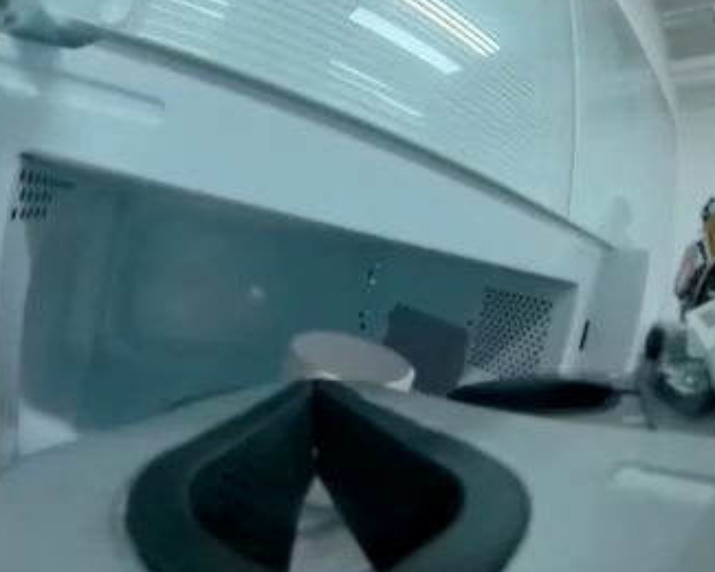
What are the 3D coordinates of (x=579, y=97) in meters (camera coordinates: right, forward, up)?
(0.838, 1.005, 0.630)

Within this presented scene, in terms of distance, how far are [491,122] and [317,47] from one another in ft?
1.578

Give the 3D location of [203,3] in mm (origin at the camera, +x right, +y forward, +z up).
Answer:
(-213, 338, 410)

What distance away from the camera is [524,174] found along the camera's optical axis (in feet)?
2.772

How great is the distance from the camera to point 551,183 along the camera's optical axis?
936mm

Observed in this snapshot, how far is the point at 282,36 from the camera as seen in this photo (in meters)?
0.420

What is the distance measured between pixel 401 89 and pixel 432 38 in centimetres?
16.8

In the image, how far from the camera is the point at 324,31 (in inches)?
17.98

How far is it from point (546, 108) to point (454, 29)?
0.438 meters

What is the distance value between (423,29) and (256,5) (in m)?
0.370

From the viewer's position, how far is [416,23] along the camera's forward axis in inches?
22.04

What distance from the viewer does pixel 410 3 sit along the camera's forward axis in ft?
1.775

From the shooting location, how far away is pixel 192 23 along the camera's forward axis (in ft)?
1.111

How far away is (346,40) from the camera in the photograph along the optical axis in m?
0.483

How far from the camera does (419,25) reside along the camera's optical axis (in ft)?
1.852

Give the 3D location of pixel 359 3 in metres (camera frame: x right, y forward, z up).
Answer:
(0.026, 0.480, 0.515)
